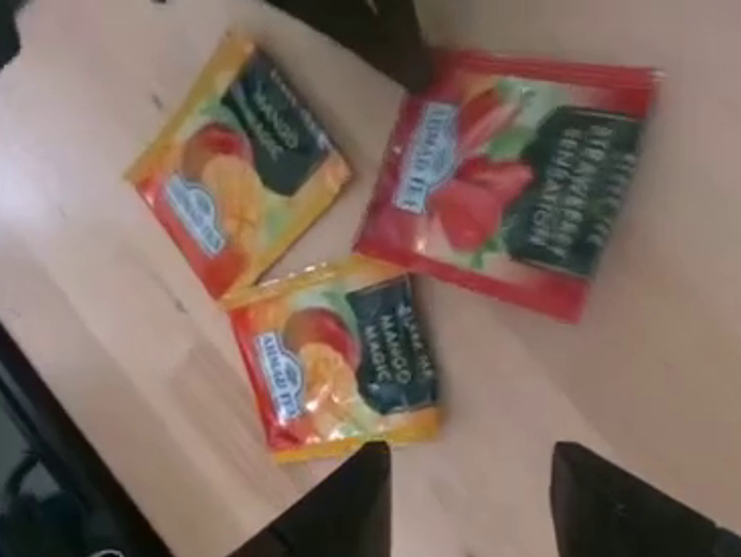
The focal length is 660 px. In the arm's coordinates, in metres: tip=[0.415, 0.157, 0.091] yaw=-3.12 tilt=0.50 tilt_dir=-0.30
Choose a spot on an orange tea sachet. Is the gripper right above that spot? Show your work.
Orange tea sachet: at (328, 331)
Going straight down, the gripper lands at: (612, 364)
Gap right in the picture ≈ -0.094 m
Gap up in the picture ≈ 0.004 m
Picture right, in the arm's axes = (cos(yaw), sin(yaw)) = (cos(-3.12), sin(-3.12)) = (-1.000, -0.022)
Picture up, in the arm's axes = (-sin(yaw), cos(yaw)) = (0.022, -1.000)
Move = gap right × picture right + gap up × picture up = -0.094 × (-1.000, -0.022) + 0.004 × (0.022, -1.000) = (0.094, -0.002) m
Goal = tip + move = (0.415, 0.157) + (0.094, -0.002) = (0.509, 0.155) m
Length of the move = √(0.094² + (-0.002)²) = 0.094 m
Lined up (within 0.02 m)? 0.094 ≥ 0.02, so no
